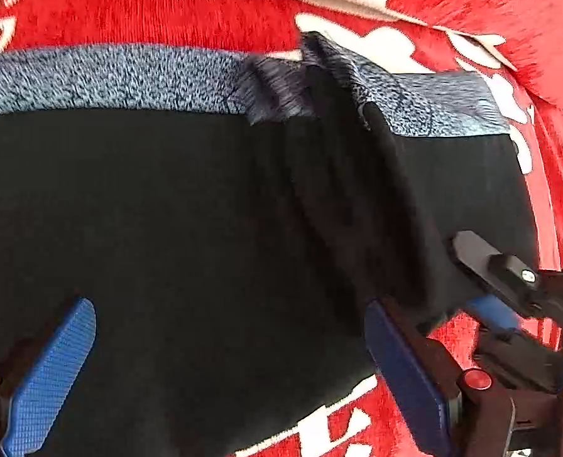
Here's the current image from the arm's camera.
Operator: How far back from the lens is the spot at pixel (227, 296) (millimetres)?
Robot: Looks like 168 millimeters.
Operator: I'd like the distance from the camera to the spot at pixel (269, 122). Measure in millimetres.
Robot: 190 millimeters or so.
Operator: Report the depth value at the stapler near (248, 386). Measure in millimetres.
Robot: There isn't a stapler in this view.
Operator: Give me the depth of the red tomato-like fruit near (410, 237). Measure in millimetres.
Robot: There isn't a red tomato-like fruit in this view.
